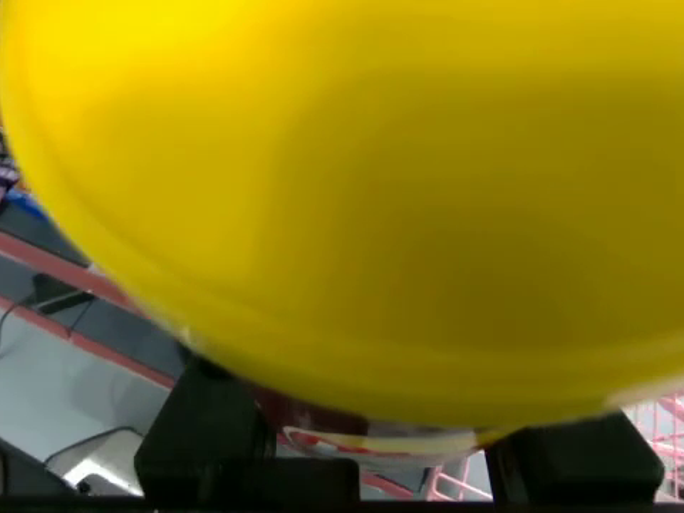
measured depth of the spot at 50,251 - 73 cm
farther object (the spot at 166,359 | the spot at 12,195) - the spot at 166,359
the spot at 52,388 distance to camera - 112 cm
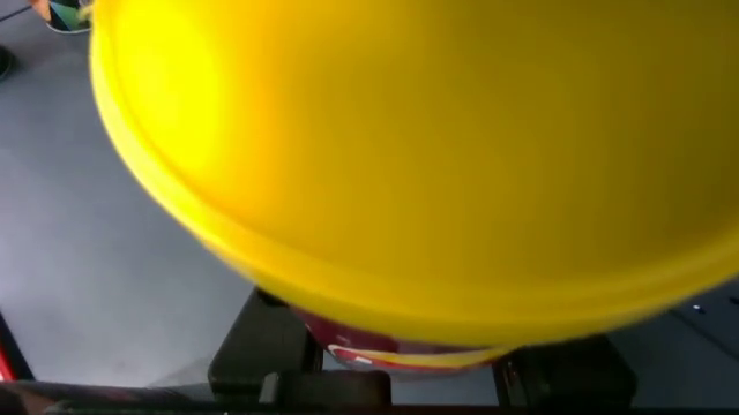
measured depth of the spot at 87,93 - 32 cm
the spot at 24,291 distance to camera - 23 cm
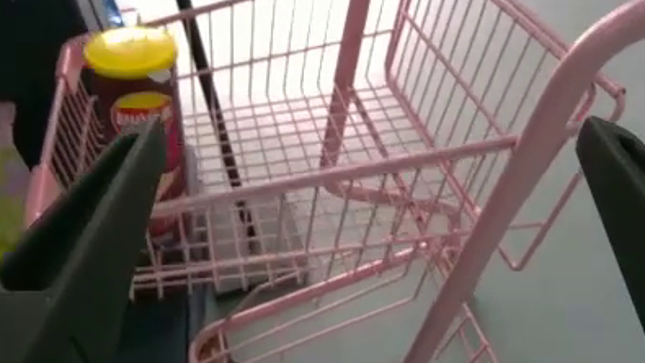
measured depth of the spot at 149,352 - 97 cm
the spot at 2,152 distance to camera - 56 cm
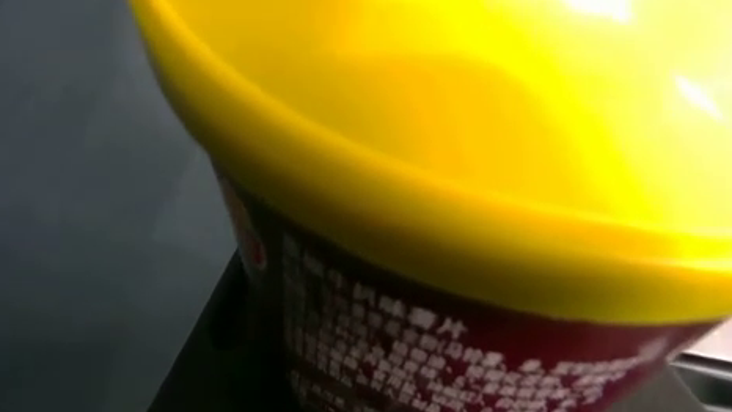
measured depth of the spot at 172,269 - 24 cm
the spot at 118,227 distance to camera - 25 cm
